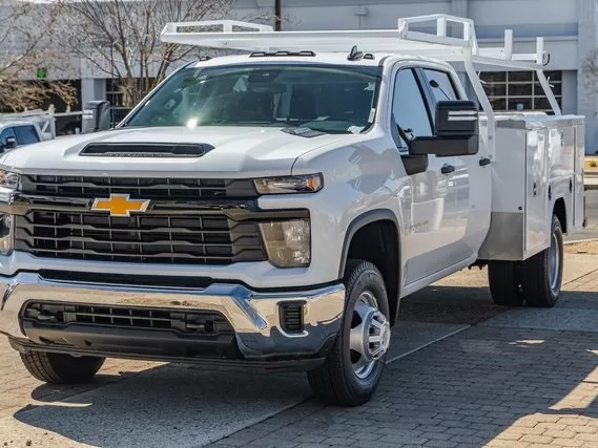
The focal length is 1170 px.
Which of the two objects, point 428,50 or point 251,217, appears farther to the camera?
point 428,50

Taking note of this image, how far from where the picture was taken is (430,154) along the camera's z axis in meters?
7.80

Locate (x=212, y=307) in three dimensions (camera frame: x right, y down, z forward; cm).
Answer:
(-45, 43, 606)

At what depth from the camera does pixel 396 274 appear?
733 centimetres

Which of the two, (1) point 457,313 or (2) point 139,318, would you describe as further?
(1) point 457,313

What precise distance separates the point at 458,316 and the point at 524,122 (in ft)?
6.18

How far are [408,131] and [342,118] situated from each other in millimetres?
555

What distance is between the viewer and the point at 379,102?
7.51 m

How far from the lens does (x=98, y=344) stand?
20.9ft

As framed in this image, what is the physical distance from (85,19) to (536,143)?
15.2 metres

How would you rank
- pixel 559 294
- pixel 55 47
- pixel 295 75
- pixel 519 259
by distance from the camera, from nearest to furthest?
pixel 295 75 < pixel 519 259 < pixel 559 294 < pixel 55 47

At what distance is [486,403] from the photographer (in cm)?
691

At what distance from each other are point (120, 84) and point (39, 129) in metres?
2.16

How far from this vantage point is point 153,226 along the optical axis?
627cm

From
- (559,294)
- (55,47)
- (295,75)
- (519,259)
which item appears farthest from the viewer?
(55,47)

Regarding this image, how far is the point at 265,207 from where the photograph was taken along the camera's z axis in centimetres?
607

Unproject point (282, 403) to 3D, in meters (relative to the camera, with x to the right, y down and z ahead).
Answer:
(-0.10, 1.05, 6.87)

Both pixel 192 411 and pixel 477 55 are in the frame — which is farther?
pixel 477 55

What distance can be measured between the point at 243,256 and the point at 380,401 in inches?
57.3

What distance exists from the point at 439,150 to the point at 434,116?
806mm

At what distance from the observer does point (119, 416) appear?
6.59 meters

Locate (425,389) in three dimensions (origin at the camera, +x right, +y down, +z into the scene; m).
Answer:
(0.78, 1.03, 7.27)

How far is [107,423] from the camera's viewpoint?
642 centimetres
